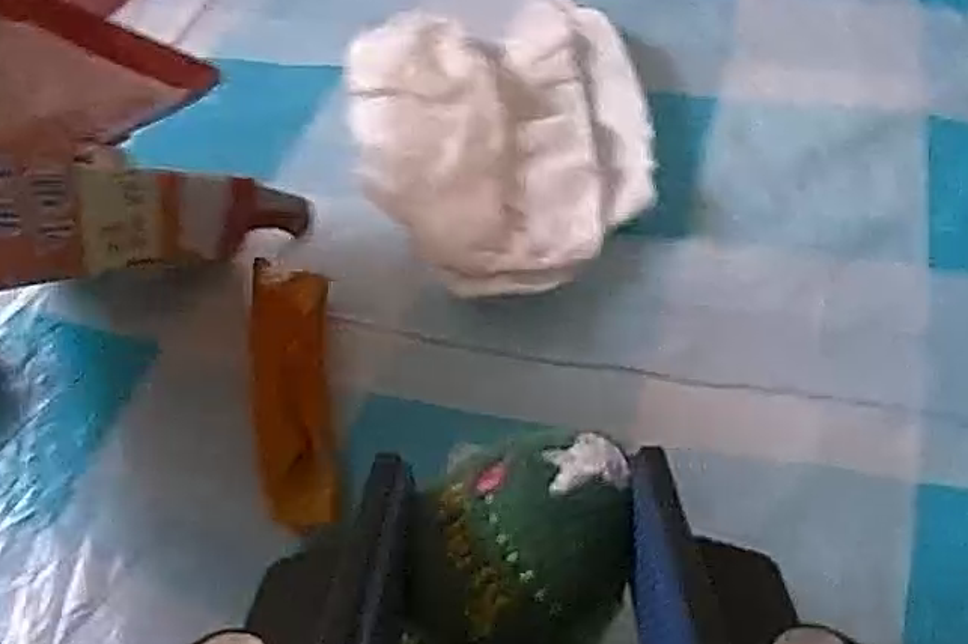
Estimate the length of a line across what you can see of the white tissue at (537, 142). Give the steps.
Real size ≈ 7.4 cm
Opposite edges: (356, 169), (648, 127)
Apparent size = sqrt((648 - 356)^2 + (169 - 127)^2) = 295 px
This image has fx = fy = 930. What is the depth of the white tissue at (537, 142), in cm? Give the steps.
Distance = focal length * real size / apparent size = 930 * 7.4 / 295 = 23.3 cm
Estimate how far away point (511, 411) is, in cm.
18.5
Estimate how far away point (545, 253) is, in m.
0.21
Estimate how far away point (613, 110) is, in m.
0.24
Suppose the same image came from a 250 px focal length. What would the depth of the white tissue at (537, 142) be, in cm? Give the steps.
Distance = focal length * real size / apparent size = 250 * 7.4 / 295 = 6.3 cm
